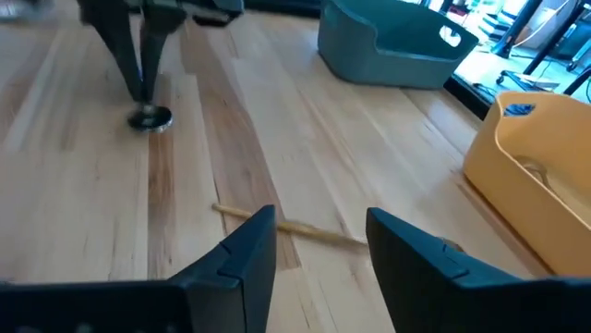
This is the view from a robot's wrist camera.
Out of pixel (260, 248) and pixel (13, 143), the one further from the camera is pixel (13, 143).
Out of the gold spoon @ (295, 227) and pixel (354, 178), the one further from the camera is pixel (354, 178).
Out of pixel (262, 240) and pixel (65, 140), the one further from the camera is pixel (65, 140).
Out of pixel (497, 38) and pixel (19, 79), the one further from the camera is pixel (497, 38).
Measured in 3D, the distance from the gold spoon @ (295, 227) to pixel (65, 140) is 17.8 cm.
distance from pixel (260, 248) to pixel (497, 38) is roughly 487.1 cm
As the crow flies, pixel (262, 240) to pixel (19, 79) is 29.7 cm.
